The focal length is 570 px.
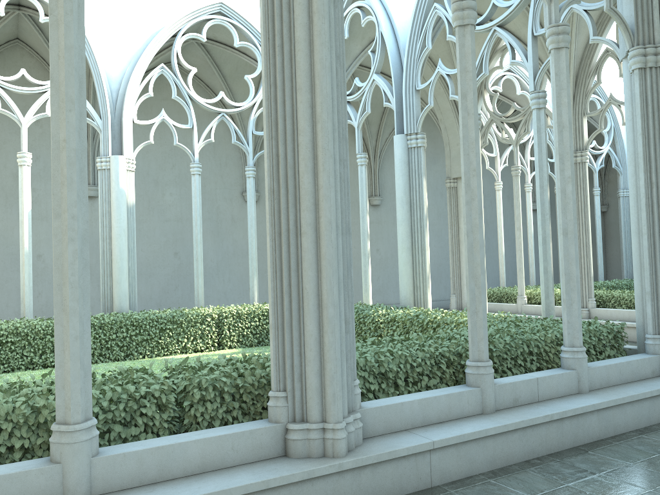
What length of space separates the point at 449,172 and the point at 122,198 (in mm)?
8950

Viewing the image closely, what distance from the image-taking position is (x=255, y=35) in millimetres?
13344

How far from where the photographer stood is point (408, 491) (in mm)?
4202

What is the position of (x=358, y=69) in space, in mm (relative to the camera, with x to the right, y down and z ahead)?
(856, -5297, 17051)

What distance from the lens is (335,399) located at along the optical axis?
4017 mm

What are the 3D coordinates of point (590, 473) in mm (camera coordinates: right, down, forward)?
(2035, 1768, 4473)

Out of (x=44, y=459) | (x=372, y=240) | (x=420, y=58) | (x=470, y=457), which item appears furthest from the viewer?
(x=372, y=240)

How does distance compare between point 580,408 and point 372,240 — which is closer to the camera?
point 580,408

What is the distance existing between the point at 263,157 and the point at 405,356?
44.4 feet

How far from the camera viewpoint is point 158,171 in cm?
1627

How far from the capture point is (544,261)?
26.2 ft

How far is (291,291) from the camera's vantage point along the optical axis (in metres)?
4.12

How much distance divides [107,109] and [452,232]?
30.9ft

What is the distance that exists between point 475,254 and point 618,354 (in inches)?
113

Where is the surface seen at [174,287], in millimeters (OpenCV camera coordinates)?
(-4436, 1134, 16355)

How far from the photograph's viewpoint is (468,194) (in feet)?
16.8

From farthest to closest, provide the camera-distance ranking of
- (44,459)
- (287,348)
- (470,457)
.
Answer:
(470,457) > (287,348) > (44,459)

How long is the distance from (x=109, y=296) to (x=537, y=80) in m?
8.75

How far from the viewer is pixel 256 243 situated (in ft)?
43.2

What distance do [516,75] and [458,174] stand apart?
4312 mm

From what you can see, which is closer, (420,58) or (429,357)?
(429,357)

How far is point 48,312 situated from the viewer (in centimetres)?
1473

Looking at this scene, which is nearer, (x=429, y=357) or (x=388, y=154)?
(x=429, y=357)
